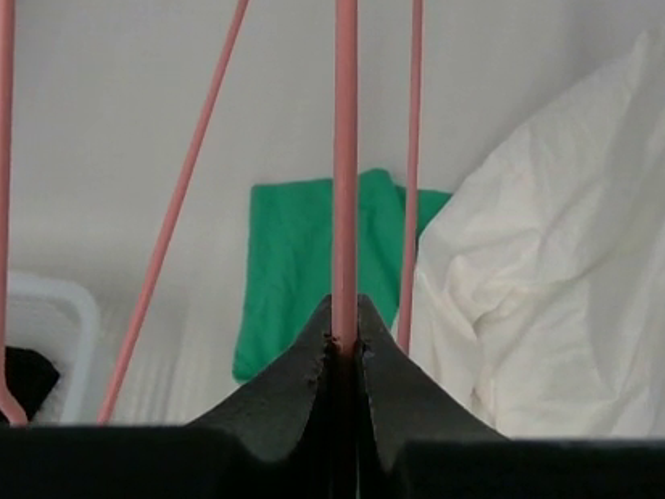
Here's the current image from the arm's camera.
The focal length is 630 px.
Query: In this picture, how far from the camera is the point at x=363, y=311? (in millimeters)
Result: Its depth is about 140 mm.
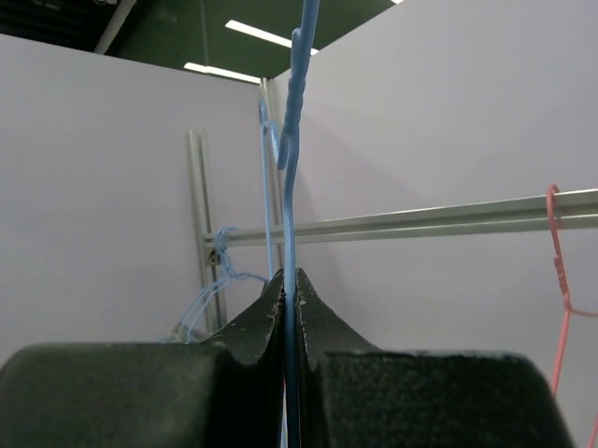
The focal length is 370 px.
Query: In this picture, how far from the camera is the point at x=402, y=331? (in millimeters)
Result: Its depth is about 803 mm.
